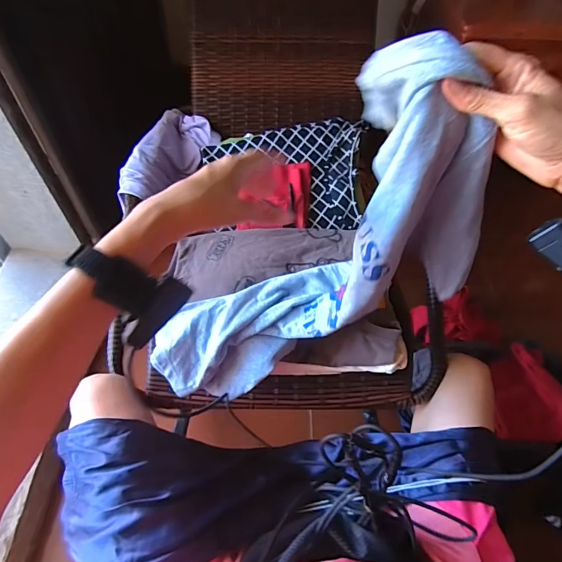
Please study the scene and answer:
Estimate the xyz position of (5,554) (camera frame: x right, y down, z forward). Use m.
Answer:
(-0.536, 0.534, 0.755)

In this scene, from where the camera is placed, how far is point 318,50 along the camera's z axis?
3.150 ft

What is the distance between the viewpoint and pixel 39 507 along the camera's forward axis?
2.701 feet

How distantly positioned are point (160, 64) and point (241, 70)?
1.521 feet

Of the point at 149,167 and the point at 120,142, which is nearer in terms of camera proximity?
the point at 149,167

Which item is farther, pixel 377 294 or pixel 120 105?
pixel 120 105

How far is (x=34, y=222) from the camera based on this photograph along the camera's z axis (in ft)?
3.291

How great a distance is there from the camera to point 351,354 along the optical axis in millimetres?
591

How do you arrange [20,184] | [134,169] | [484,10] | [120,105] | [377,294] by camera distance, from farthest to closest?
[484,10], [120,105], [20,184], [134,169], [377,294]

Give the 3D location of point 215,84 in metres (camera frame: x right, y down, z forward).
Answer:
(-0.159, -0.480, 0.945)

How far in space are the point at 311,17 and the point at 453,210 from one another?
797 mm

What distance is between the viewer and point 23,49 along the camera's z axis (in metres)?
0.757

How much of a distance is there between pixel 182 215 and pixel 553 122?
11.46 inches

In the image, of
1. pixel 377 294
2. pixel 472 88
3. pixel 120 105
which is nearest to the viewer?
pixel 472 88

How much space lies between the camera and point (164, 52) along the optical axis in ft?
4.119

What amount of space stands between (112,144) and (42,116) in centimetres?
28.8

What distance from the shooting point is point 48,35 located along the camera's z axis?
32.74 inches

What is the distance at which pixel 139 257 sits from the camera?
12.18 inches

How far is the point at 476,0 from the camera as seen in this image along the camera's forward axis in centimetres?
140.6

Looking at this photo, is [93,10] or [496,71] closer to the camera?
[496,71]

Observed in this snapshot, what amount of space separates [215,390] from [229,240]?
0.258 metres

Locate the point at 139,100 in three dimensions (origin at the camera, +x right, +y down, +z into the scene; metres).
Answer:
(-0.436, -0.555, 1.186)

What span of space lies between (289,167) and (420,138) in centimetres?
46.0
